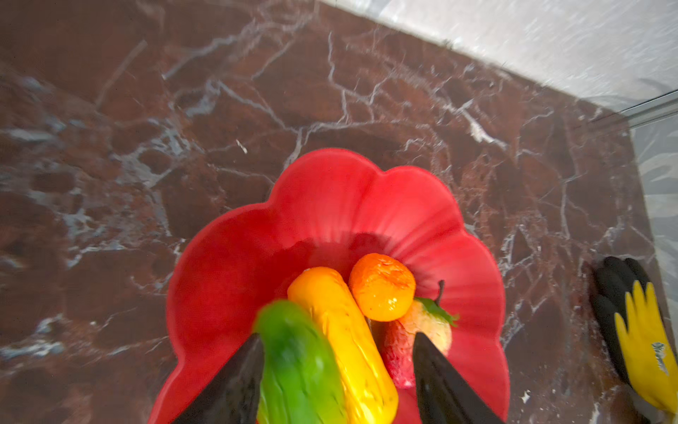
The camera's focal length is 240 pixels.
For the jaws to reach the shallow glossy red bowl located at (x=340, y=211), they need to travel 0cm right, 0cm up and 11cm forward.
